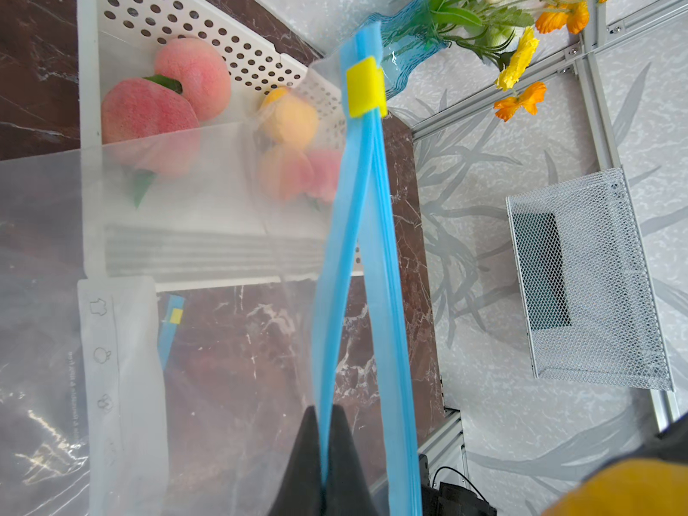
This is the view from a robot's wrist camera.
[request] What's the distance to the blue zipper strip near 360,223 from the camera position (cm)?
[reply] 9.5 cm
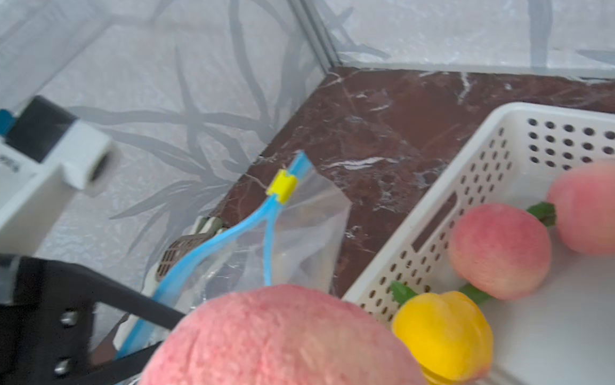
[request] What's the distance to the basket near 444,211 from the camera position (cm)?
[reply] 35.6 cm
